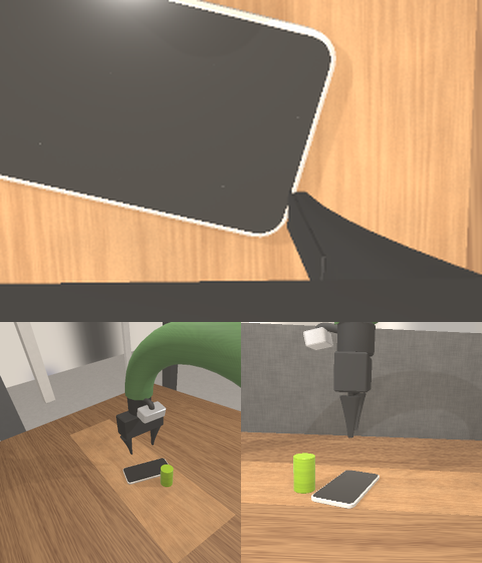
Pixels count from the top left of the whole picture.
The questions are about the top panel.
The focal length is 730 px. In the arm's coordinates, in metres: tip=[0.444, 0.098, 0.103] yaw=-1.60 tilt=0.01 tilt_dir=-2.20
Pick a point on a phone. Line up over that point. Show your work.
Phone: pixel (82, 82)
Spot straight below the gripper: (123, 100)
Gap right in the image ≈ -0.014 m
Gap up in the image ≈ 0.007 m
Image right, in the arm's axes = (cos(yaw), sin(yaw)) = (cos(-1.60), sin(-1.60)) = (-0.029, -1.000)
Image up, in the arm's axes = (-sin(yaw), cos(yaw)) = (1.000, -0.029)
Move = gap right · image right + gap up · image up = -0.014 · (-0.029, -1.000) + 0.007 · (1.000, -0.029) = (0.007, 0.014) m
Goal = tip + move = (0.444, 0.098) + (0.007, 0.014) = (0.451, 0.112) m
Distance to move = √(0.007² + 0.014²) = 0.016 m
Lined up before moving (within 0.02 m)? 0.016 < 0.02, so yes
